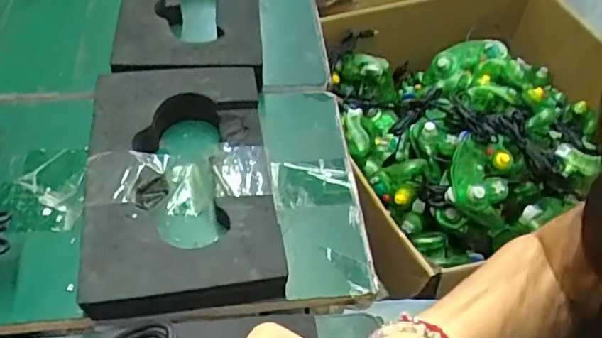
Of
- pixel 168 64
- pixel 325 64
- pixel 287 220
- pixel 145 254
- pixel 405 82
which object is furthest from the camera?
pixel 405 82

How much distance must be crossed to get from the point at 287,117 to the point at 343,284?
15.3cm

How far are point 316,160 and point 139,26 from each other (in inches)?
7.68

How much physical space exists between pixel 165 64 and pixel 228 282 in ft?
0.661

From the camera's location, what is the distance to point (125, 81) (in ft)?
1.364

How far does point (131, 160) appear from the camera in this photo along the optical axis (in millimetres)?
371

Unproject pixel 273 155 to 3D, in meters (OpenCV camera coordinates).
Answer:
(-0.021, -0.010, 0.410)

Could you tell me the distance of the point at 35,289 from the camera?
1.150 feet

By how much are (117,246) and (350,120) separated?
1.825 ft

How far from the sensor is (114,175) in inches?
14.28

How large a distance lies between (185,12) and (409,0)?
0.567 m

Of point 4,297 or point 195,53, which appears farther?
point 195,53

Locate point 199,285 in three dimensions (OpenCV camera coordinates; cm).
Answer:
(-6.1, 7.0, 31.8)

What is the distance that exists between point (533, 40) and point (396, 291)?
0.568 metres

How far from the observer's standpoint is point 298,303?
35.9 centimetres

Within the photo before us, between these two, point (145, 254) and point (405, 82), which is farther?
point (405, 82)

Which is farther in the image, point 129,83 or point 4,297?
point 129,83

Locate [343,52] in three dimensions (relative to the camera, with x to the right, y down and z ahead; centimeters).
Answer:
(8.1, -21.9, 99.2)

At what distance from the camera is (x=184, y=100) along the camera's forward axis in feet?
1.358

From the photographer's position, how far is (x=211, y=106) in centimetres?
41.9

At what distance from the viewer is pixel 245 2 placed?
0.534 meters

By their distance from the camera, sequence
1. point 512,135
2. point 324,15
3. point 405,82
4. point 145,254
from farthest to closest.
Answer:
1. point 405,82
2. point 324,15
3. point 512,135
4. point 145,254

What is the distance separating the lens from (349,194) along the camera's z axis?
1.328ft
